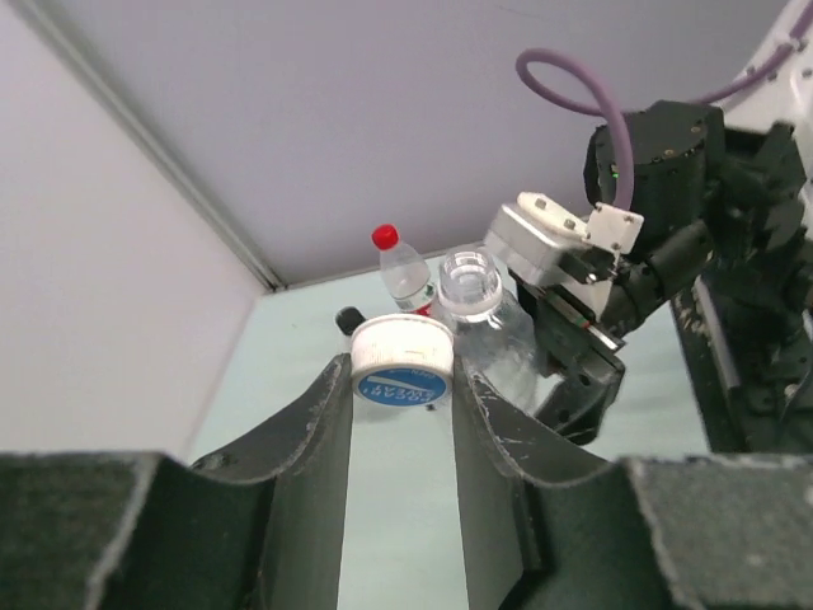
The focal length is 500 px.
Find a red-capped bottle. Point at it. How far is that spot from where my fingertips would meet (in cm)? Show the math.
Where the fingertips would meet: pixel (404, 367), depth ≈ 14.9 cm
Red-capped bottle: pixel (404, 270), depth ≈ 64.1 cm
Ahead = object depth - fingertip depth = 64.1 - 14.9 = 49.2 cm
Right of the fingertips ≈ -0.6 cm
Down from the fingertips ≈ -6.7 cm
Straight-line distance = sqrt(ahead^2 + right^2 + down^2) = sqrt(49.2^2 + (-0.6)^2 + (-6.7)^2) = 49.7 cm
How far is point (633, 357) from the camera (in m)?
0.563
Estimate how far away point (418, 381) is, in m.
0.136
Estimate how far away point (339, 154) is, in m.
0.788
